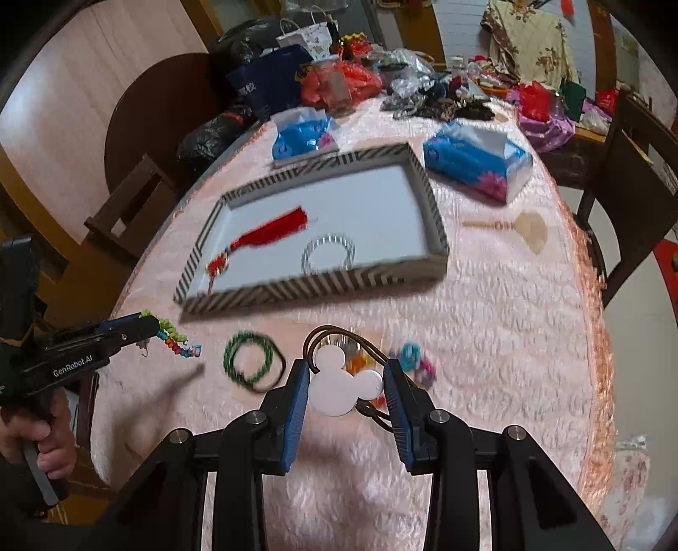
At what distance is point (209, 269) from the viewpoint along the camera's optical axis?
34.6cm

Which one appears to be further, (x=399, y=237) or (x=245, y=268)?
(x=245, y=268)

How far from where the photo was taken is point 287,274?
0.979 feet

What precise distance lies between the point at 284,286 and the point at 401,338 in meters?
0.123

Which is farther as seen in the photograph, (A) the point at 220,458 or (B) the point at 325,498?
(B) the point at 325,498

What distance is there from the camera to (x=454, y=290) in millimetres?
228

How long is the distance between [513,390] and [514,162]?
0.825 feet

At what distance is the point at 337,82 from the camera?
0.498m

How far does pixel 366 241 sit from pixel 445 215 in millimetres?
102

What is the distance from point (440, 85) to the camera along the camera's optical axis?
15.59 inches

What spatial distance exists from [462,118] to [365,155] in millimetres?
290

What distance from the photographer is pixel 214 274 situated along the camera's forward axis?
0.341 m

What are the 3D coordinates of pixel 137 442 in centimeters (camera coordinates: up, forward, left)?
(-19.3, 23.5, 27.7)

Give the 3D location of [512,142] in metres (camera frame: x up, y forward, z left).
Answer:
(0.207, 0.241, -0.225)

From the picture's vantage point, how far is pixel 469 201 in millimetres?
279

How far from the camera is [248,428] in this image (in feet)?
0.231

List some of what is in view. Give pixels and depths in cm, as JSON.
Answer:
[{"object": "bench", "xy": [487, 339], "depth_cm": 19.5}, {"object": "white mouse-head tag", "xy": [343, 388], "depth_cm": 11.6}]
